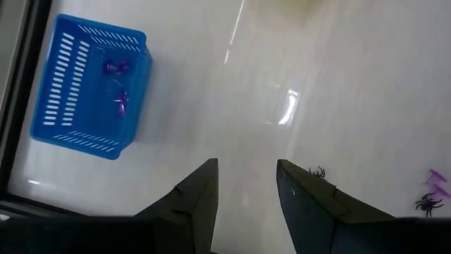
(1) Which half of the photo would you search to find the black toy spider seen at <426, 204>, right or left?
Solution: Right.
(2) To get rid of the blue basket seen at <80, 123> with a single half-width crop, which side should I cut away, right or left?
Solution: Left.
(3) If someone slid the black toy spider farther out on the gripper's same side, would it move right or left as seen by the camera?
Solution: Right.
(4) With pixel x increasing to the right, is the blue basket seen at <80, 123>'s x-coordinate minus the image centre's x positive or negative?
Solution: Negative.
